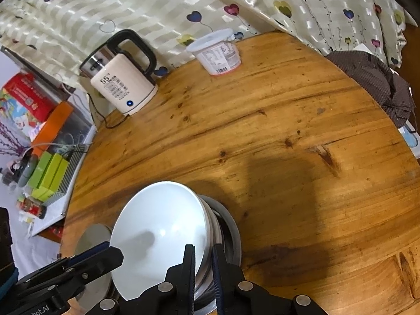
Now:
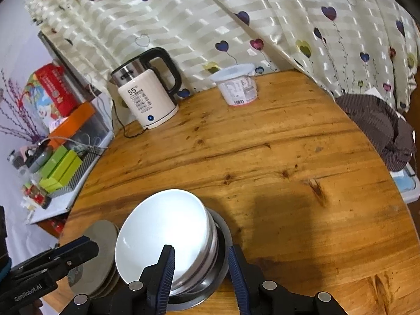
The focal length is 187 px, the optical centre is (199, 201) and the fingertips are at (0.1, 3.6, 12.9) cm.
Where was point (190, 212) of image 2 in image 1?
[181, 205]
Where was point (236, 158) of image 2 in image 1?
[228, 131]
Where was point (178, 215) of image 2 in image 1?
[170, 213]
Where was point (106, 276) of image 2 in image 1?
[109, 284]
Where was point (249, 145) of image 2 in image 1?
[240, 114]
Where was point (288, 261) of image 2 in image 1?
[306, 245]
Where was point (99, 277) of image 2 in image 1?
[103, 286]
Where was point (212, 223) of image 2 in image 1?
[210, 213]
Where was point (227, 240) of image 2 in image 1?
[232, 229]
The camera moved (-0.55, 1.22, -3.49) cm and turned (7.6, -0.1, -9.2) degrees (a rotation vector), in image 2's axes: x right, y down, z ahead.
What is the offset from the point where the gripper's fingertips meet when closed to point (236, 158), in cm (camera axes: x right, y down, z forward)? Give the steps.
Match in image 1: (228, 131)
Lens distortion: small
Without the rotation = (228, 131) rotated by (-7.6, 0.1, 9.2) degrees = (236, 163)
Shift in y = 163 - 158 = 5 px, too small to triangulate
Estimated depth: about 31.2 cm
Right of the camera: about 6.3 cm
Down from the camera: about -7.3 cm
From the fingertips = (right, down, depth) - fingertips = (6.3, -7.3, 31.2) - (0.1, 3.6, 12.9) = (6.2, -10.9, 18.3) cm
Between the fingers? no
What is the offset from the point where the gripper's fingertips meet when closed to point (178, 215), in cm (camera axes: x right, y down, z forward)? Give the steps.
Match in image 1: (170, 213)
Lens distortion: small
Without the rotation = (170, 213) rotated by (-7.6, 0.1, 9.2) degrees = (166, 233)
Shift in y = 233 - 215 = 18 px
Pixels from centre = 233 - 201 = 32 px
Depth = (focal length * move down - pixels from centre * move ahead) / shift = (187 * 1.22 - 32 * (-3.49)) / 18 = (228.14 - (-111.68)) / 18 = 339.82 / 18 = 18.9 cm
Right of the camera = (x - centre x) * depth / focal length = (178 - 199) * 18.9 / 187 = -2.1 cm
Down from the camera = (y - centre y) * depth / focal length = (215 - 201) * 18.9 / 187 = 1.4 cm
From the fingertips = (right, down, depth) - fingertips = (-2.1, 1.4, 18.9) - (0.1, 3.6, 12.9) = (-2.2, -2.2, 6.0) cm
Between the fingers? no
